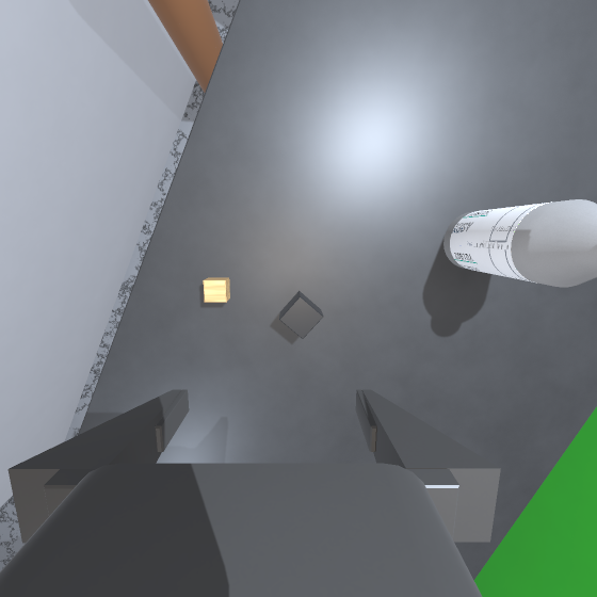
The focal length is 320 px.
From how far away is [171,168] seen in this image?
1.029 meters

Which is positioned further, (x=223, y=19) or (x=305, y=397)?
(x=223, y=19)

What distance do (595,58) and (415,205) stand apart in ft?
0.785

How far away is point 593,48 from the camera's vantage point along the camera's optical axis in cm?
33.7

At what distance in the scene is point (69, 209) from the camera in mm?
692

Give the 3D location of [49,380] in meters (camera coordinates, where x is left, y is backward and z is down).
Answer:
(0.725, -0.919, 0.238)

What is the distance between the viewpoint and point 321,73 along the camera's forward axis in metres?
0.335

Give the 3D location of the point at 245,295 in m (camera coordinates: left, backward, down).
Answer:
(0.064, -0.381, -0.003)

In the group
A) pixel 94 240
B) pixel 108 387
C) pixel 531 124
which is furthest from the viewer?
pixel 94 240

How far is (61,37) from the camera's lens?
1.654 ft

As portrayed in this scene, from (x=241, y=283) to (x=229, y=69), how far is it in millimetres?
227

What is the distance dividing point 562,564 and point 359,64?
72.6 cm

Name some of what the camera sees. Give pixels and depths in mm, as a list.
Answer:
- bottle [529,242]: 241 mm
- cube [216,290]: 354 mm
- block [301,315]: 351 mm

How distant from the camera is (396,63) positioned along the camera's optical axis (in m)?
0.335

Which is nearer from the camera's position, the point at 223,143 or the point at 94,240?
the point at 223,143

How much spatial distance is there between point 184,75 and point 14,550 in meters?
1.939

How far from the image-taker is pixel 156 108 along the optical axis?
2.754ft

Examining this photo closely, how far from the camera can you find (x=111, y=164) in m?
0.763
